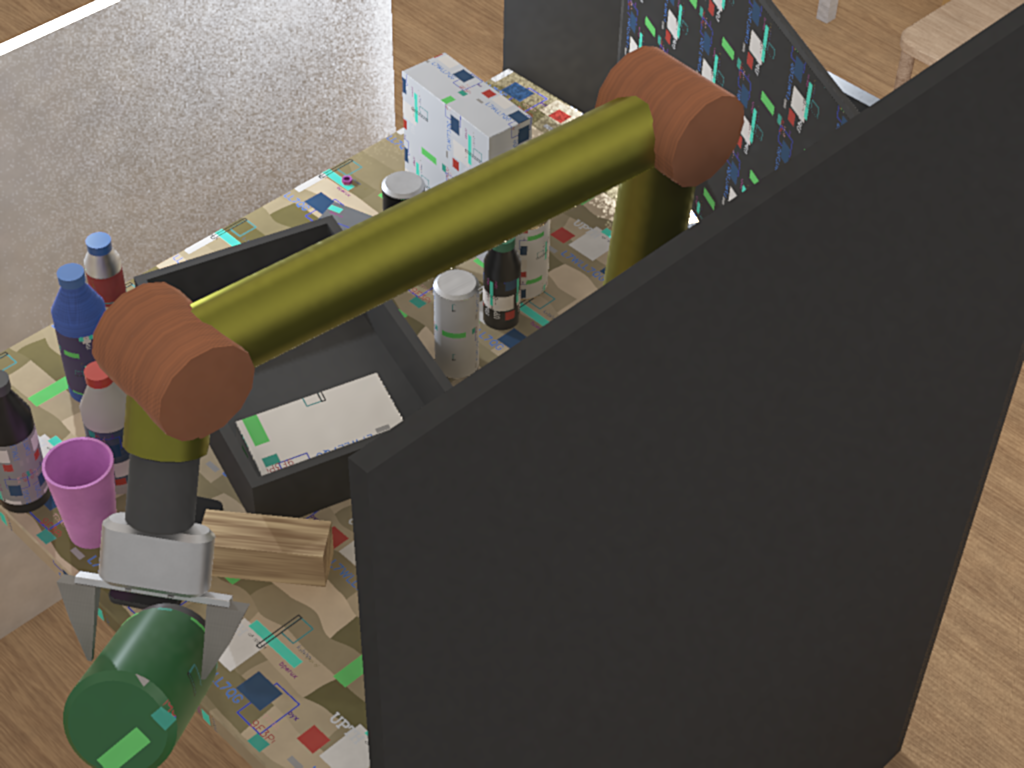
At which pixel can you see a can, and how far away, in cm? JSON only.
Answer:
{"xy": [456, 323], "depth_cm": 202.6}

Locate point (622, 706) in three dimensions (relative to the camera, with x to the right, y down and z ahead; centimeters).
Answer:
(11.1, 32.5, 176.3)

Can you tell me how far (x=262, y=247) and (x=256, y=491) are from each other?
400 millimetres

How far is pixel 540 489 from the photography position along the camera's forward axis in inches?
54.51

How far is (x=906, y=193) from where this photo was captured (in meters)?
1.600

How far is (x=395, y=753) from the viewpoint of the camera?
4.743 ft

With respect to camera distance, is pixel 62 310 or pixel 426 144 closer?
pixel 62 310

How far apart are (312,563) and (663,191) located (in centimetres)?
60.8

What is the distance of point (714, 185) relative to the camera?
2.078 meters

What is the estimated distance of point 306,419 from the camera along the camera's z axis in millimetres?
1974

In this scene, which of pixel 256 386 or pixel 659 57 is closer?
pixel 659 57

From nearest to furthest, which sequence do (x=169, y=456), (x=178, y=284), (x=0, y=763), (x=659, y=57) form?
(x=169, y=456), (x=659, y=57), (x=178, y=284), (x=0, y=763)

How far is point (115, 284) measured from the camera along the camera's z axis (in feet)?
6.993

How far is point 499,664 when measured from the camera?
1501mm

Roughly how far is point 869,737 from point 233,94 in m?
1.323

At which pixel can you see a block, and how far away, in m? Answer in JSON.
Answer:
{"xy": [270, 548], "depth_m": 1.839}

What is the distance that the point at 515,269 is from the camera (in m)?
2.095

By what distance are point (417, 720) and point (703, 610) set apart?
441 millimetres

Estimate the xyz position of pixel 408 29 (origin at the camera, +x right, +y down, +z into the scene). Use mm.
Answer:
(-243, -833, 4106)
